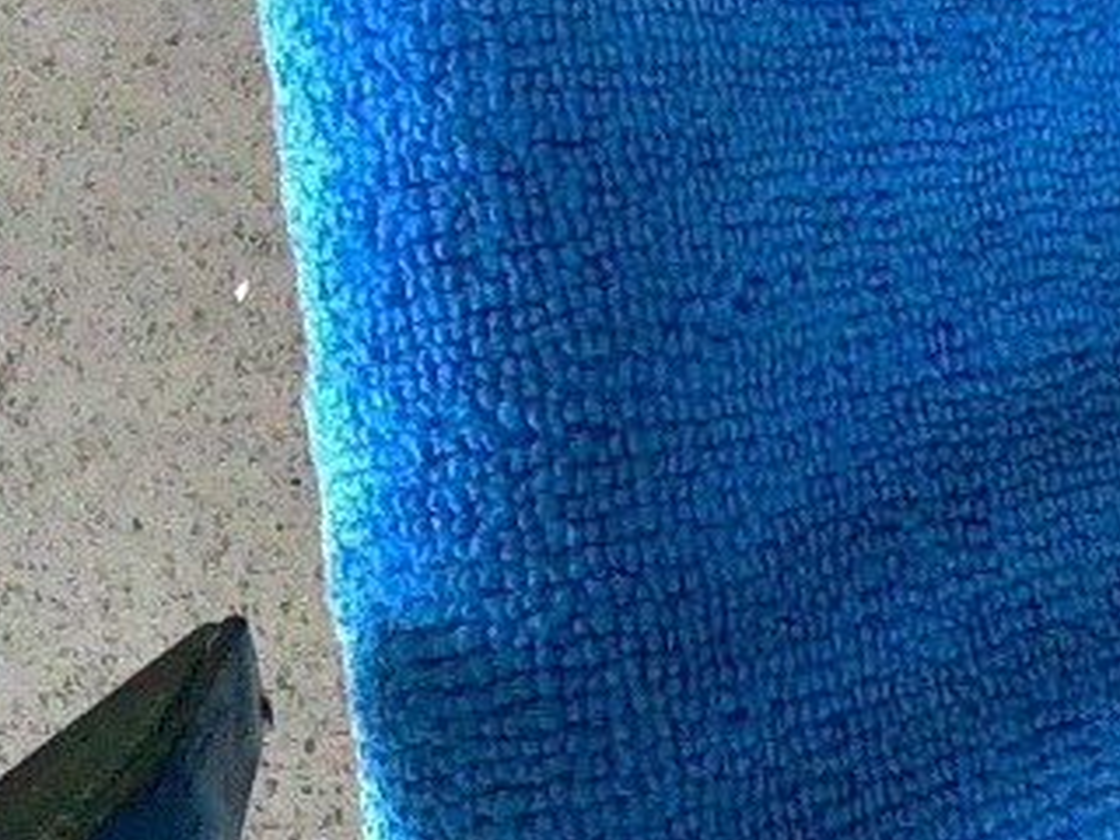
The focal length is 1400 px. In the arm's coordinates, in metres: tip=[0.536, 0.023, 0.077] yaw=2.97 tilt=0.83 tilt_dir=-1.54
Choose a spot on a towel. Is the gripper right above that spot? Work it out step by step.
Towel: at (876, 589)
Spot straight below the gripper: (801, 680)
Offset right in the image ≈ 0.006 m
Offset up in the image ≈ 0.007 m
Image right, in the arm's axes = (cos(yaw), sin(yaw)) = (cos(2.97), sin(2.97)) = (-0.985, 0.171)
Image up, in the arm's axes = (-sin(yaw), cos(yaw)) = (-0.171, -0.985)
Move = offset right · image right + offset up · image up = 0.006 · (-0.985, 0.171) + 0.007 · (-0.171, -0.985) = (-0.007, -0.006) m
Goal = tip + move = (0.536, 0.023) + (-0.007, -0.006) = (0.529, 0.017) m
Length of the move = √((-0.007)² + (-0.006)²) = 0.009 m
Lined up (within 0.02 m)? 0.009 < 0.02, so yes
